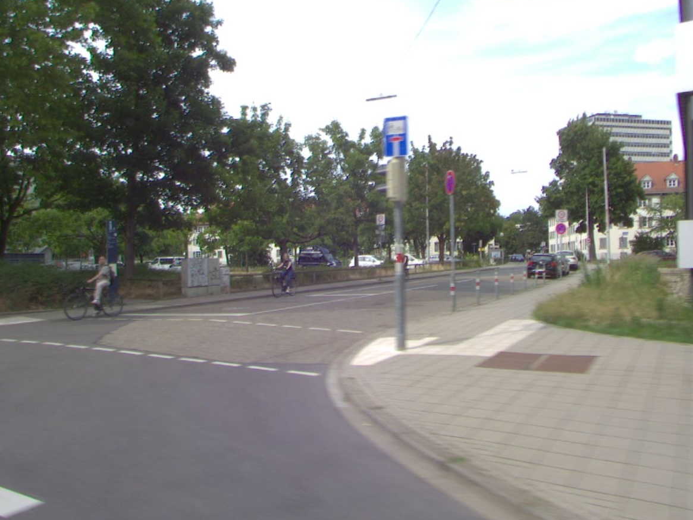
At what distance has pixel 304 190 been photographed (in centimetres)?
3386

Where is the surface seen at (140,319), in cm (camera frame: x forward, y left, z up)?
(1505, 535, -148)

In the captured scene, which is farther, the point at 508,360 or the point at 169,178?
the point at 169,178

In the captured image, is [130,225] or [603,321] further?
[130,225]

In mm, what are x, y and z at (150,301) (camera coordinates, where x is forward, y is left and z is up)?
(21023, 7120, -1458)

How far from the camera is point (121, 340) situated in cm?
1076

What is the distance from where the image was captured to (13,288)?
1748 cm

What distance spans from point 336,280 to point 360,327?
21089 mm

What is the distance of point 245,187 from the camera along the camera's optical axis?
29.0 metres

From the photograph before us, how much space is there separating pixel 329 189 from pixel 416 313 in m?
23.7

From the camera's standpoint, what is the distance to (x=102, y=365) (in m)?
8.39

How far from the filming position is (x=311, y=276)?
3200cm

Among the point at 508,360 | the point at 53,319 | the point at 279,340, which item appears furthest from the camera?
the point at 53,319

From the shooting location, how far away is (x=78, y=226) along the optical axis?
39682 millimetres

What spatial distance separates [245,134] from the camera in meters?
25.0

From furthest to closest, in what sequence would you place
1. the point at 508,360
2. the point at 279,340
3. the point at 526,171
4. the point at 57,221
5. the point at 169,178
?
the point at 526,171
the point at 57,221
the point at 169,178
the point at 279,340
the point at 508,360

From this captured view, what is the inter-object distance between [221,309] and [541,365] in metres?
12.1

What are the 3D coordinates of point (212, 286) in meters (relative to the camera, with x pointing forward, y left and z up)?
(24.04, 5.57, -1.05)

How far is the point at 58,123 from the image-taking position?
18.7m

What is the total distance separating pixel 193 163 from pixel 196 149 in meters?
3.58

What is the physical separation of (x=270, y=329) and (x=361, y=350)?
10.2 feet

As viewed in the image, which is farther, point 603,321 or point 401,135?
point 603,321

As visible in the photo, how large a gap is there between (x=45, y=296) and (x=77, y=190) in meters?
7.91
